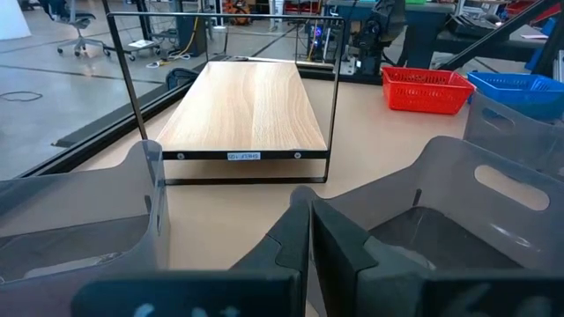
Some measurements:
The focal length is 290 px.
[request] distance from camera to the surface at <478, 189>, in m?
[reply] 0.281 m
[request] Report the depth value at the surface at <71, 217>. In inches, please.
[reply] 11.1 in
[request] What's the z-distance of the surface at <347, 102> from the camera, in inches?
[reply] 22.4 in
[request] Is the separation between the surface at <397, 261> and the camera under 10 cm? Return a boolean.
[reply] True
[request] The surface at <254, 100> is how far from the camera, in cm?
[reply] 43.4 cm
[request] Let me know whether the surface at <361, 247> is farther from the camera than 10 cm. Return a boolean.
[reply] False
